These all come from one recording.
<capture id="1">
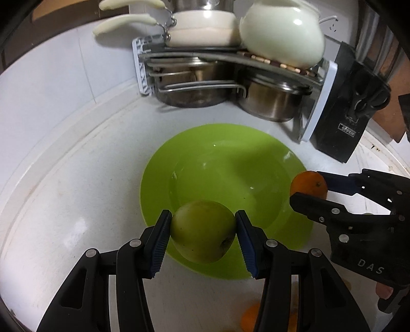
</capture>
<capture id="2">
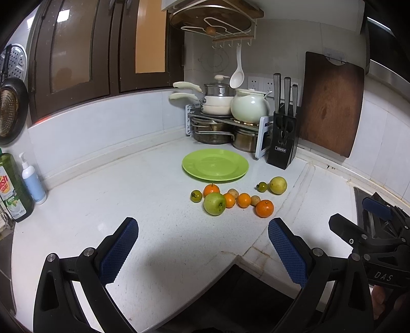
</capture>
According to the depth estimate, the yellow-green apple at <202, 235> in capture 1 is 9.1 cm from the camera.
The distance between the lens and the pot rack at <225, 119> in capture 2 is 62.0 cm.
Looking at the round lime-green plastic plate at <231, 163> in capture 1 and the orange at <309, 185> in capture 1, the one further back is the round lime-green plastic plate.
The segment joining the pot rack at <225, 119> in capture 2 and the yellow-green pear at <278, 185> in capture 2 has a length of 35.8 cm.
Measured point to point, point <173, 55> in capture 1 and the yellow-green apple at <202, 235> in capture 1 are 30.9 cm apart.
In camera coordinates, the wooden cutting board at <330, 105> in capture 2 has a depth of 42.5 cm.
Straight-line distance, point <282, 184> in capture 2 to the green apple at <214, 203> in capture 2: 20.2 cm.
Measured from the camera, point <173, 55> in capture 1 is 23.7 cm away.
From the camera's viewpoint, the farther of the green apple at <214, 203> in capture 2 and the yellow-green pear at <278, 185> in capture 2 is the yellow-green pear.
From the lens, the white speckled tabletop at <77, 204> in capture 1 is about 17.5 cm away.
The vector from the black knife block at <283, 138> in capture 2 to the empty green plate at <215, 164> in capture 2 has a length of 26.4 cm.
